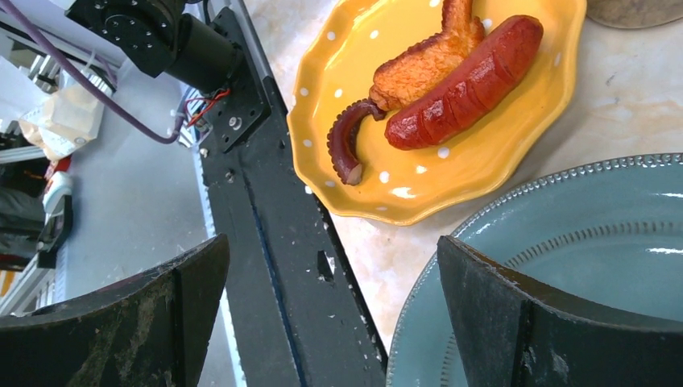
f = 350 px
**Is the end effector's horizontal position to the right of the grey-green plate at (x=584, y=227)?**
nope

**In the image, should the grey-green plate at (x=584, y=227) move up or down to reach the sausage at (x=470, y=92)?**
up

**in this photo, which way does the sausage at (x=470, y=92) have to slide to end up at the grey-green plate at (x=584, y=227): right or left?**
right

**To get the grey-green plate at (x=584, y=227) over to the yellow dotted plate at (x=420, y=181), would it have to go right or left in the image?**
left

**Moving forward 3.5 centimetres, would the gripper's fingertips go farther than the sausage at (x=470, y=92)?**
nope

